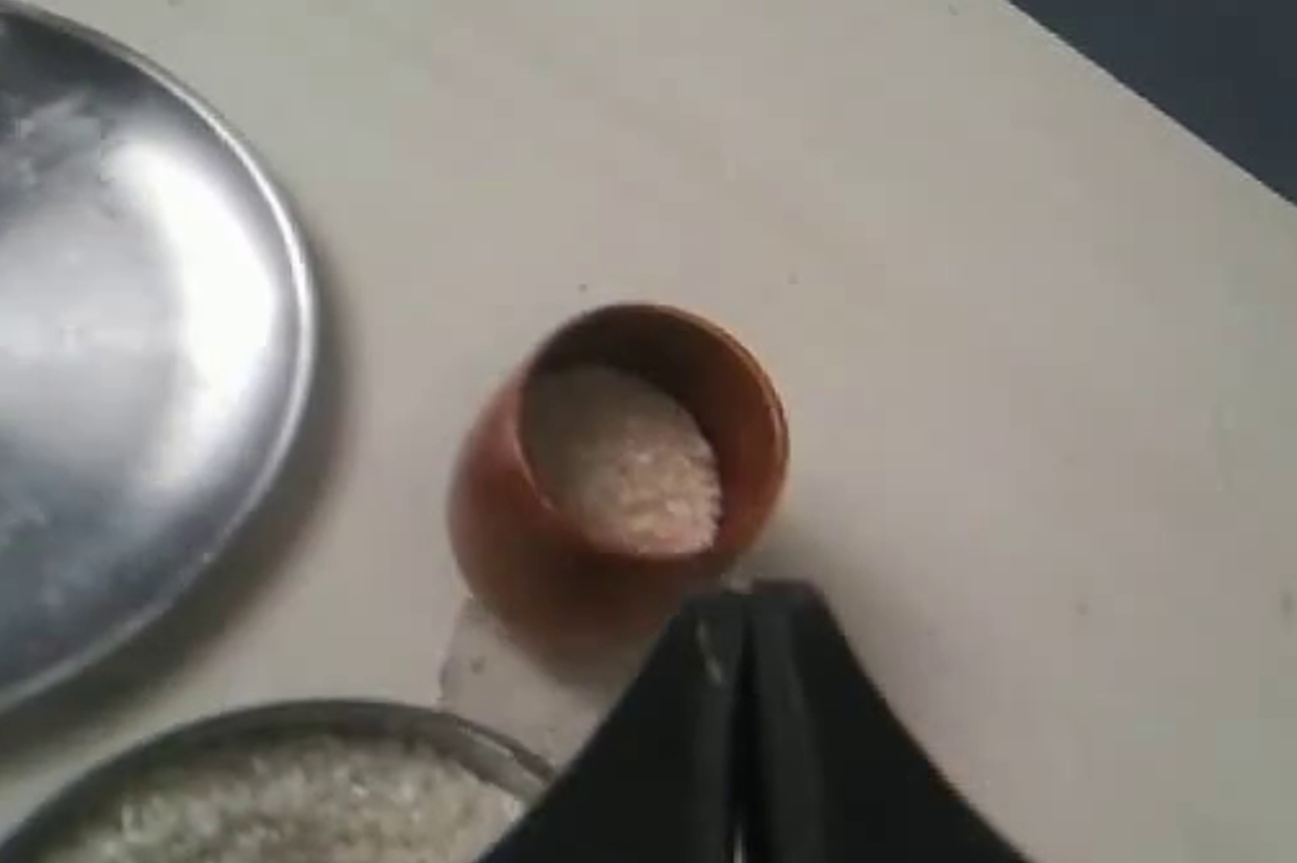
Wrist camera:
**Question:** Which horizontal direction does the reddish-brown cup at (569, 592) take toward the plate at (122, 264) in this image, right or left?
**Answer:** left

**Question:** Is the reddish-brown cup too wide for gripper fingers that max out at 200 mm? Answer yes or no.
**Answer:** No

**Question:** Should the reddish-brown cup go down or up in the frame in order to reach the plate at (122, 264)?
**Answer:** up

